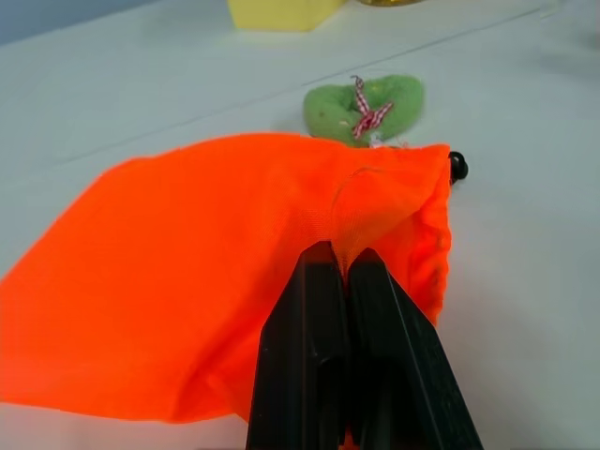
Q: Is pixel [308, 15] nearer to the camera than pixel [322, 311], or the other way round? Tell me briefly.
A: Pretty sure it's pixel [322, 311].
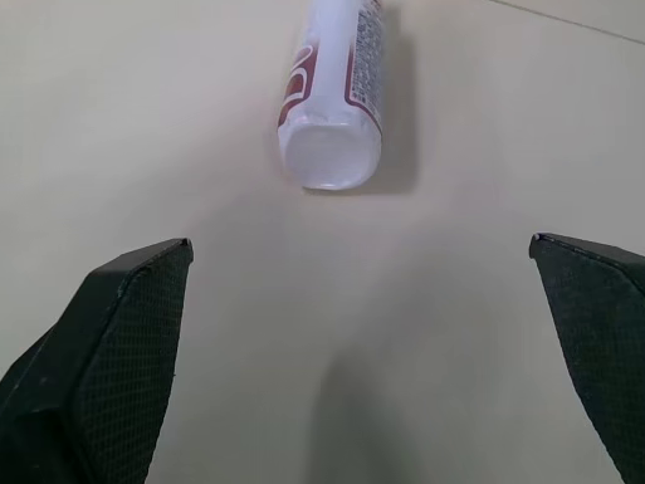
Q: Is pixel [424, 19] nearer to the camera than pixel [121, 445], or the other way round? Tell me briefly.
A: Pretty sure it's pixel [121, 445].
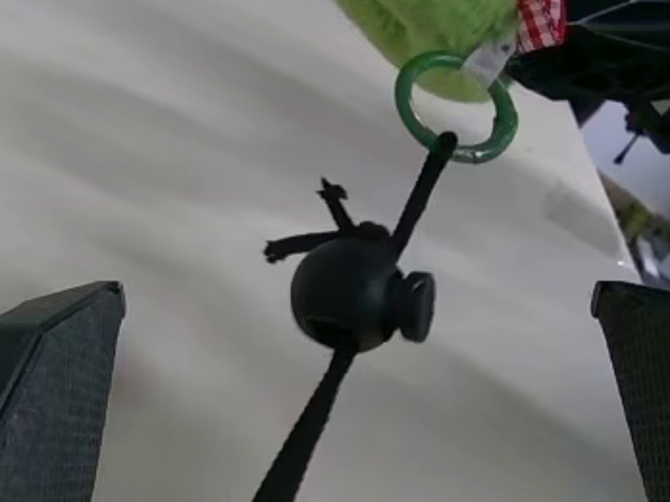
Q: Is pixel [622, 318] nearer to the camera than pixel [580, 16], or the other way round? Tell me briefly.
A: Pretty sure it's pixel [622, 318].
